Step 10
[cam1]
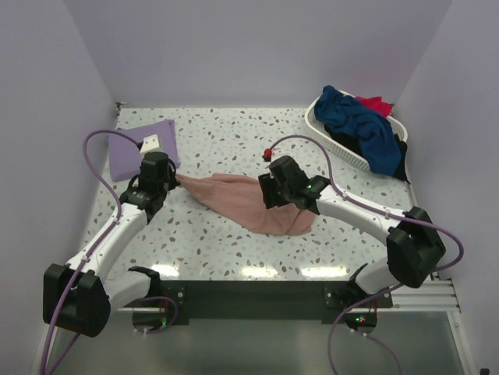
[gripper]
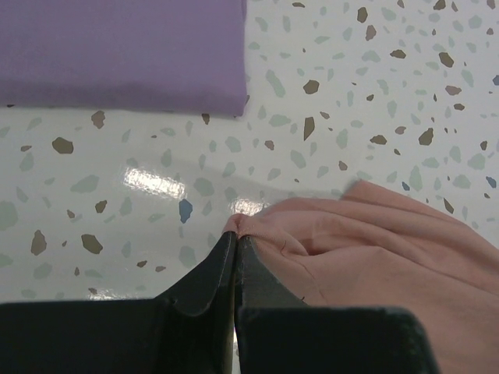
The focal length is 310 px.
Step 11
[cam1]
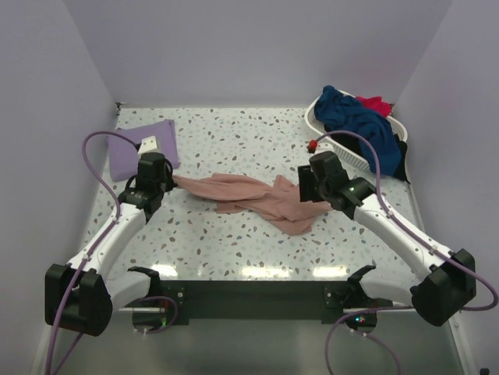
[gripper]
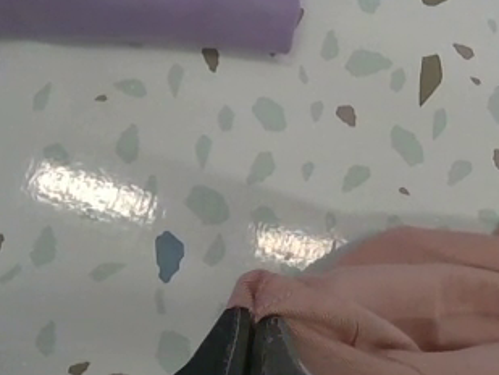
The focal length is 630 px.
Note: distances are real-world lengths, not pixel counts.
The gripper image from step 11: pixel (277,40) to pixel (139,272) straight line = 11.8 centimetres
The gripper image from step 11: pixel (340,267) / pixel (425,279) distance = 3.7 centimetres
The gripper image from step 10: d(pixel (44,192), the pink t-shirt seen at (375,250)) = 29.7 centimetres
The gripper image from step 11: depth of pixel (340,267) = 27.1 centimetres
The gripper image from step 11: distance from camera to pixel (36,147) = 27.8 centimetres
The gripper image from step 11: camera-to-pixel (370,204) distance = 28.7 centimetres
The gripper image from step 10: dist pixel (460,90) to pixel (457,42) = 6.0 centimetres
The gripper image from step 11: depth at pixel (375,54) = 29.9 centimetres
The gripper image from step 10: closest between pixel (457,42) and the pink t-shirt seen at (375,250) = the pink t-shirt seen at (375,250)
